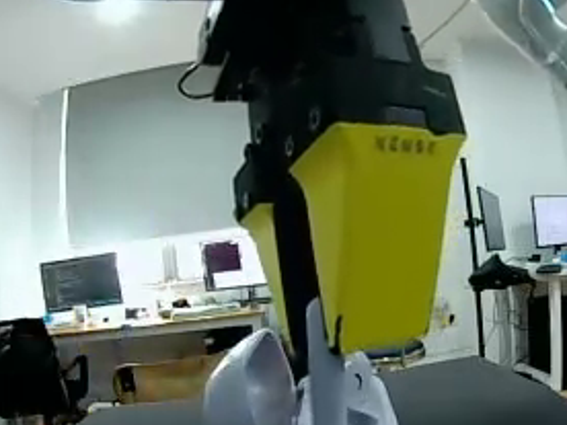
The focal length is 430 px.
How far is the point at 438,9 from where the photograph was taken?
2.407m

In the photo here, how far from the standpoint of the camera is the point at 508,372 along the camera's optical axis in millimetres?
547

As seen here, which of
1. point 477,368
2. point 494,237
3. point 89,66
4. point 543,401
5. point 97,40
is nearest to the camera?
point 543,401

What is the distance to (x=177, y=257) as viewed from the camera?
2.858 meters

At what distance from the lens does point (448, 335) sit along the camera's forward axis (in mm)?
2808

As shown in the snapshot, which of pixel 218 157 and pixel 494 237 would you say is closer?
pixel 494 237

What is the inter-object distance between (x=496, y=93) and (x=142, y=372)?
2.907 meters

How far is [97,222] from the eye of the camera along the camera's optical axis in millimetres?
2877

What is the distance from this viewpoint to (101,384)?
2.558 meters

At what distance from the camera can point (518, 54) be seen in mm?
2879

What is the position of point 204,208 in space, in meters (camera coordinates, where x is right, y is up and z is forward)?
(-0.534, 0.036, 2.899)

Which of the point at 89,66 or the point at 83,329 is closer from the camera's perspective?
the point at 83,329

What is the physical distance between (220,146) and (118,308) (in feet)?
4.157

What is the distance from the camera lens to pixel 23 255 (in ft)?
8.794

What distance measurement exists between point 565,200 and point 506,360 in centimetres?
117.1

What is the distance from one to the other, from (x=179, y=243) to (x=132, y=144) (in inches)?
31.36

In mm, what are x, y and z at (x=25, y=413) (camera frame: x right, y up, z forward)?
(-1303, -898, 1677)
